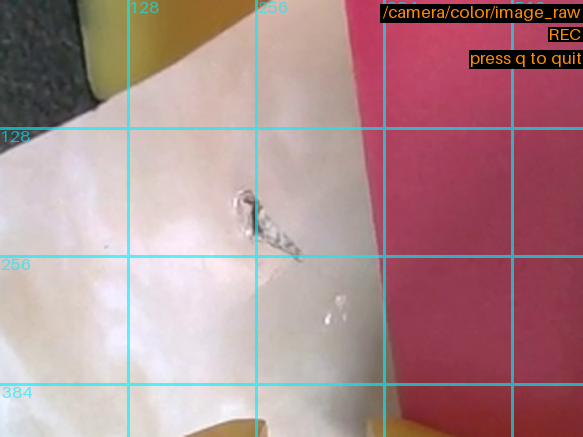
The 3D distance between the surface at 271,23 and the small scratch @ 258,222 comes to 2.6 centimetres.
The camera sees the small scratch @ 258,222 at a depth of 10.7 centimetres.
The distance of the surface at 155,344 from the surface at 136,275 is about 1.1 centimetres.
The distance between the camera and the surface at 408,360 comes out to 9.4 centimetres.
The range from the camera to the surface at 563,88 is 7.3 centimetres.
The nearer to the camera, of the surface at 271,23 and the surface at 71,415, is the surface at 271,23.
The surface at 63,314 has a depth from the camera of 15.0 centimetres.
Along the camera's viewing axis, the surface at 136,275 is 13.0 centimetres out.
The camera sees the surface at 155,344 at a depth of 13.0 centimetres.
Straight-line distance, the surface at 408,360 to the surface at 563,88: 3.7 centimetres.
